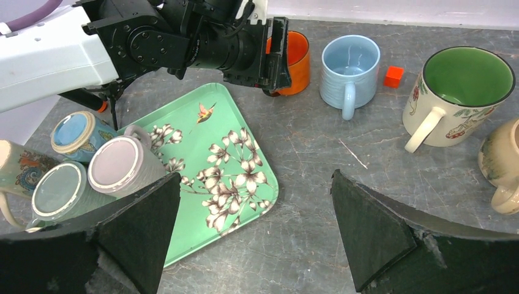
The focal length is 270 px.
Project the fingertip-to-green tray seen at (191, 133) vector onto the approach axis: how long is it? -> 274 millimeters or so.
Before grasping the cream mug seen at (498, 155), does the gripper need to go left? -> no
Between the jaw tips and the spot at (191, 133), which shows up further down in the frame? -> The jaw tips are further down in the frame.
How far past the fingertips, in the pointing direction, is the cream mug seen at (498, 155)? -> Around 117 millimeters to go.
